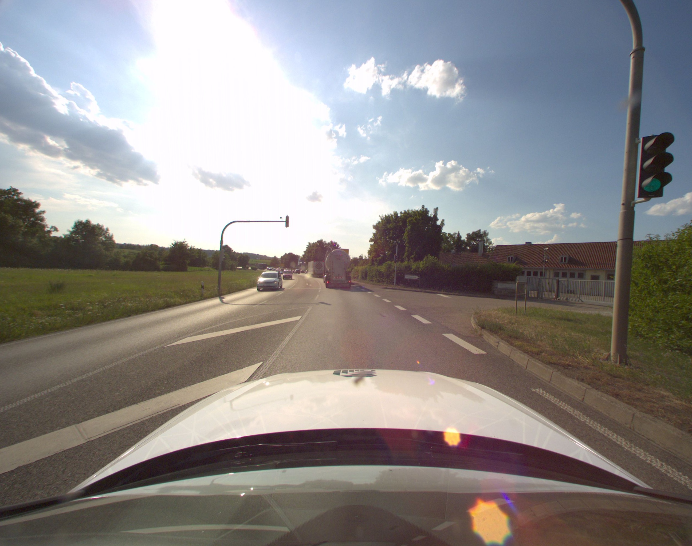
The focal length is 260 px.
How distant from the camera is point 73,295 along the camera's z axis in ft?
35.0

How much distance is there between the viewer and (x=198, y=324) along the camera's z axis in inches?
309

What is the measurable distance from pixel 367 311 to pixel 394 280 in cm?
1880

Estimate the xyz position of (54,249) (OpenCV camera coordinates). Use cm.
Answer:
(-4917, -355, 4302)

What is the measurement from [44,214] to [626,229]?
71425mm

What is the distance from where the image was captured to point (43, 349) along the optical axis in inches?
213

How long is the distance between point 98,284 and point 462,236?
7831 centimetres

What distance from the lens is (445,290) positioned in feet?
78.8

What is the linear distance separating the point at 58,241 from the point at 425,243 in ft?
188

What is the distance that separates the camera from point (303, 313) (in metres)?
9.83

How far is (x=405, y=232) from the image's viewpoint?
106 feet

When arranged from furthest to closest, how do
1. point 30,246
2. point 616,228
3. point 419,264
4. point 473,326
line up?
point 30,246 > point 419,264 > point 473,326 > point 616,228

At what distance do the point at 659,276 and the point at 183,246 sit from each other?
89894 mm

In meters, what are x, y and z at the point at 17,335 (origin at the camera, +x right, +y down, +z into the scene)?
(-8.49, 1.62, 6.60)

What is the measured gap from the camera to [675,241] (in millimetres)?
5508

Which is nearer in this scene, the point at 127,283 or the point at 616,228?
the point at 616,228

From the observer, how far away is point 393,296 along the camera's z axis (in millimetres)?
16811

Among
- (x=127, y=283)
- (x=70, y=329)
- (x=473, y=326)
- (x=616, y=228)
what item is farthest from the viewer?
(x=127, y=283)

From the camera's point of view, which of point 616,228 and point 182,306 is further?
point 182,306

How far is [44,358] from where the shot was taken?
4.81m

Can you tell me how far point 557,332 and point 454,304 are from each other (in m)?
7.86

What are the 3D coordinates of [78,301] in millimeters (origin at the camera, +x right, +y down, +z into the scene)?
(-10238, 1131, 9731)

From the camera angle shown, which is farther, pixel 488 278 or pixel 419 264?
pixel 419 264
